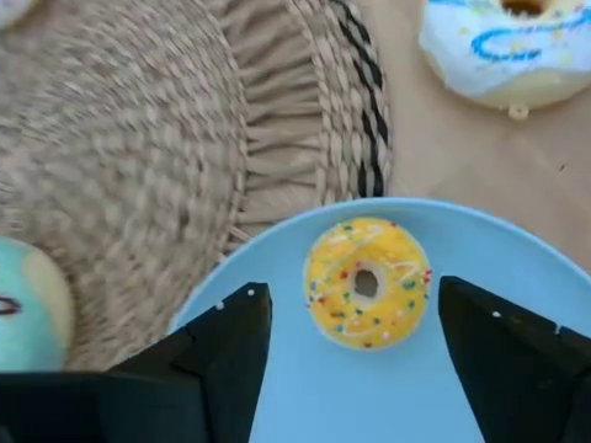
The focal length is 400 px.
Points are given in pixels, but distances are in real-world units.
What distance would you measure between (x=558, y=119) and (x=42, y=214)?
0.239 m

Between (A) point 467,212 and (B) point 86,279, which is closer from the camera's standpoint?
(A) point 467,212

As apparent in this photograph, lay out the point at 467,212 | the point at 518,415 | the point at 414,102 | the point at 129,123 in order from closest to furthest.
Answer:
the point at 518,415 → the point at 467,212 → the point at 414,102 → the point at 129,123

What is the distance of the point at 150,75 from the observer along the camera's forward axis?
0.206 metres

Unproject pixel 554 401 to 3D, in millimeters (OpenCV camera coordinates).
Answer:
(41, 29, 60)

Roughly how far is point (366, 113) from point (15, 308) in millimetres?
163

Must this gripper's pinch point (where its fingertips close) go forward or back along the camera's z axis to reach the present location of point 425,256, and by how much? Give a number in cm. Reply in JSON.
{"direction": "forward", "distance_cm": 3.1}

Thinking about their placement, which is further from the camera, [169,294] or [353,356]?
[169,294]

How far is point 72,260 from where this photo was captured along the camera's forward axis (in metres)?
0.195

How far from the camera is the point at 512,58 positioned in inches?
5.53

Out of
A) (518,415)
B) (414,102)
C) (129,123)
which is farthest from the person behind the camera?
(129,123)

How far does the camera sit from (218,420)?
66 mm

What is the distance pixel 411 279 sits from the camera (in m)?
0.134

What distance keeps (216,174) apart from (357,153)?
0.213 feet

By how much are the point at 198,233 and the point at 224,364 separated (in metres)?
0.120

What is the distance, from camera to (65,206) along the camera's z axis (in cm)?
20.2

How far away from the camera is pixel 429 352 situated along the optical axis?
0.463ft

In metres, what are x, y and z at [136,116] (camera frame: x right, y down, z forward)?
(-0.078, -0.052, 0.203)

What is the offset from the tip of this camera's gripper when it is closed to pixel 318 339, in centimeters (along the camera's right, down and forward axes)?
(-0.9, 2.5, 4.7)

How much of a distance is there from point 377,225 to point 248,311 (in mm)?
73

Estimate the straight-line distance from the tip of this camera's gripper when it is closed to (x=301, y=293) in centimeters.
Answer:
5.3

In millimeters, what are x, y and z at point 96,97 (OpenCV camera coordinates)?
(-100, -63, 211)

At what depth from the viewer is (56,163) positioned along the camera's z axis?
20.8 centimetres

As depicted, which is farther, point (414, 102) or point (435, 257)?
point (414, 102)

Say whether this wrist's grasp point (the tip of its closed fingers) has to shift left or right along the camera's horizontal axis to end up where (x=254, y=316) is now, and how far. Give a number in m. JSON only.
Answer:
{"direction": "left", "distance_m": 0.026}

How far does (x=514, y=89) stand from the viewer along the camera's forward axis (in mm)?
144
